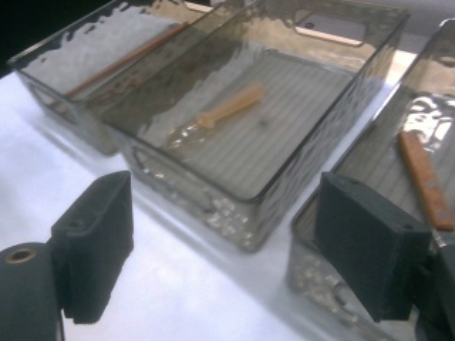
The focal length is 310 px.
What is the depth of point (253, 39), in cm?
37.9
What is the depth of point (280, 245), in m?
0.243
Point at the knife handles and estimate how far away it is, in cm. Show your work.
Position in the image: (425, 178)
Opposite edges: (415, 185), (437, 176)
Apparent size = √((437 - 415)² + (185 - 176)²) = 24 px
Physical size ≈ 1.9 cm
Distance = focal length × physical size / apparent size = 310 × 1.9 / 24 = 24.5 cm
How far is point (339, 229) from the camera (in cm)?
8.7
